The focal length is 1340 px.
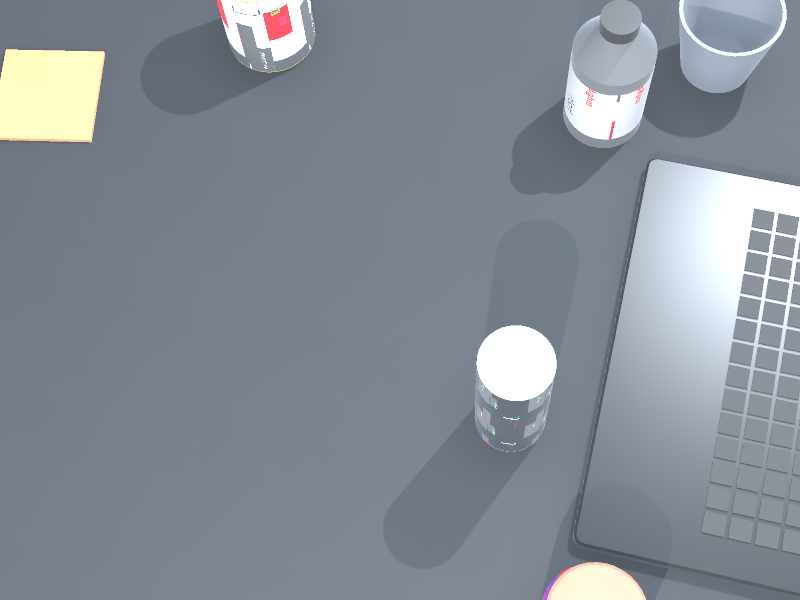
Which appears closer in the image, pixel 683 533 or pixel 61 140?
pixel 683 533

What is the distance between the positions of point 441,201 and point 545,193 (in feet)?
0.276

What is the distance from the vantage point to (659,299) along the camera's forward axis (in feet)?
3.365

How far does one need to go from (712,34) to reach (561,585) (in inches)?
20.20

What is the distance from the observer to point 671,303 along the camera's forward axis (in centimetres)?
102.4

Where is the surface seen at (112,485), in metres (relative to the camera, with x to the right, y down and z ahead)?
(-0.216, 0.139, 1.002)

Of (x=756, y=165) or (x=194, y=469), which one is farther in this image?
(x=756, y=165)

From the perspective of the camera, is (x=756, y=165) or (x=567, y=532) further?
(x=756, y=165)

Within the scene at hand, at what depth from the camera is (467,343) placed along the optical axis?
3.385 feet

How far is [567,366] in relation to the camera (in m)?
1.021

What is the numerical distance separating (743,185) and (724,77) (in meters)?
0.089

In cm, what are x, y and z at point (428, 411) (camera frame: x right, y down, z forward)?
(2.2, 8.5, 101.3)

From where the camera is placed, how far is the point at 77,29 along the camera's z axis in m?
1.154

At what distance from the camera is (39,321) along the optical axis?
3.458 ft

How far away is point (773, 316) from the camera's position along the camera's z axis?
101.6 cm

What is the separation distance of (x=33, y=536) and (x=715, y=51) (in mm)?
634

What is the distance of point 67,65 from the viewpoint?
1.136m

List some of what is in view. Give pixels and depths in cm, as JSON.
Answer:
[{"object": "cup", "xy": [726, 35], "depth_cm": 111.9}, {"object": "tile", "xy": [49, 95], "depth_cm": 112.6}]
